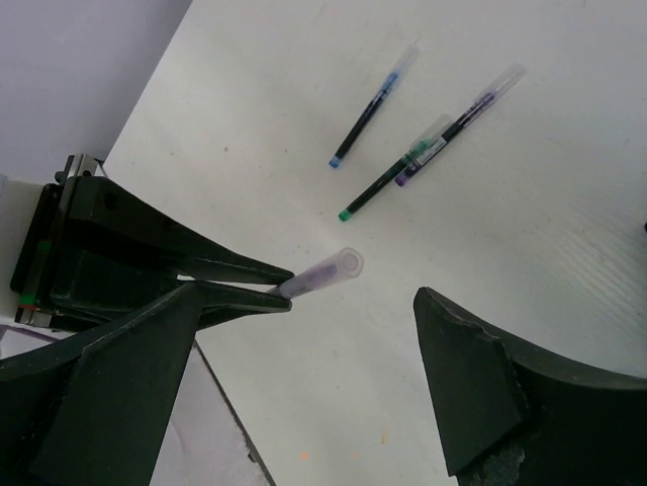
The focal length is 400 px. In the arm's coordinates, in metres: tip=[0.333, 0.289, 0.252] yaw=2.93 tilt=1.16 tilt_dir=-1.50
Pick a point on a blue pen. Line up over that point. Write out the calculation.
Blue pen: at (402, 65)
Spot straight below the gripper: (461, 310)
Gap right in the image ≈ -0.040 m
Gap up in the image ≈ 0.244 m
Image right, in the arm's axes = (cos(yaw), sin(yaw)) = (cos(2.93), sin(2.93)) = (-0.978, 0.210)
Image up, in the arm's axes = (-sin(yaw), cos(yaw)) = (-0.210, -0.978)
Move = gap right × image right + gap up × image up = -0.040 × (-0.978, 0.210) + 0.244 × (-0.210, -0.978) = (-0.012, -0.247) m
New position = tip + move = (0.333, 0.289) + (-0.012, -0.247) = (0.321, 0.042) m
Distance to move = √((-0.012)² + (-0.247)²) = 0.247 m
Lined up before moving (within 0.02 m)? 0.247 ≥ 0.02, so no
